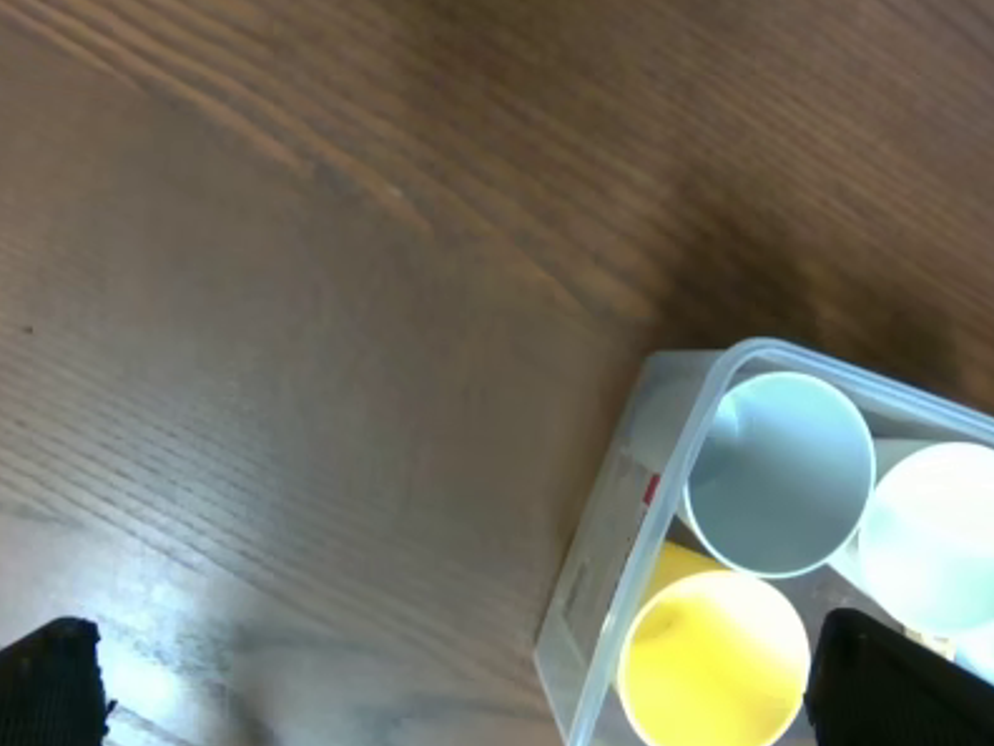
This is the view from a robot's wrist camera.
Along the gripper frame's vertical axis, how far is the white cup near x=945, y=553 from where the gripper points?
Down by 13.4 cm.

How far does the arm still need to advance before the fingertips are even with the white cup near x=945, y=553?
Around 18.4 cm.

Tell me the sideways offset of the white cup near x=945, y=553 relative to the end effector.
Right by 19.8 cm.

